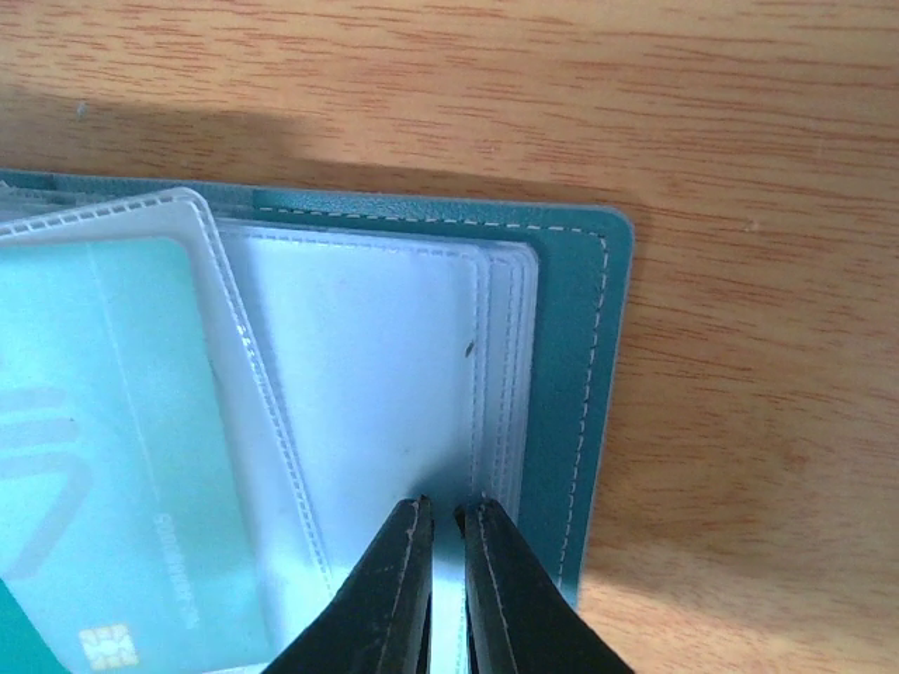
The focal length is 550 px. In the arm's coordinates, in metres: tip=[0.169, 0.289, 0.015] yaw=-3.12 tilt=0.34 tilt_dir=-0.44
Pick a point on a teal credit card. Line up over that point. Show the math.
Teal credit card: at (129, 567)
Where the gripper would land: (449, 528)
Gap right in the picture ≈ -0.061 m
Gap up in the picture ≈ -0.015 m
Picture right, in the arm's axes = (cos(yaw), sin(yaw)) = (cos(-3.12), sin(-3.12)) = (-1.000, -0.022)
Picture up, in the arm's axes = (-sin(yaw), cos(yaw)) = (0.022, -1.000)
Move = gap right · picture right + gap up · picture up = -0.061 · (-1.000, -0.022) + (-0.015) · (0.022, -1.000) = (0.061, 0.016) m
Goal = tip + move = (0.169, 0.289) + (0.061, 0.016) = (0.230, 0.305) m
Distance to move = √(0.061² + 0.016²) = 0.063 m
Lined up before the move (within 0.02 m)? 0.063 ≥ 0.02, so no
